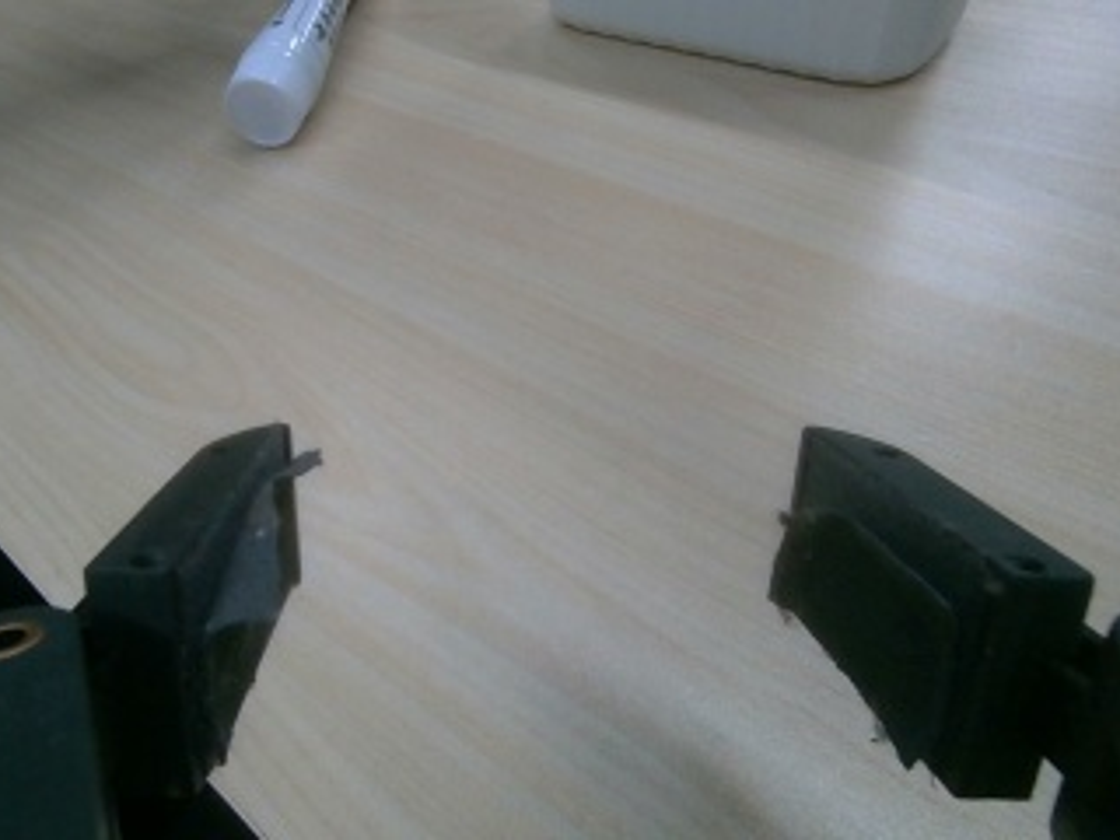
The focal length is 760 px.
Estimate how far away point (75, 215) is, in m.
0.266
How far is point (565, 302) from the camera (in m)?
0.206
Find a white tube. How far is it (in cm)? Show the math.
Location: (274, 85)
Endpoints: (250, 47), (319, 81)
Apparent span = sqrt((319 - 250)**2 + (81 - 47)**2) = 77 px
True span ~ 2.6 cm
Distance = focal length * true span / apparent span = 760 * 2.6 / 77 = 25.7 cm
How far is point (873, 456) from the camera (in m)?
0.087
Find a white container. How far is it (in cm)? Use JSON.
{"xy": [862, 43], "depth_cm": 23.8}
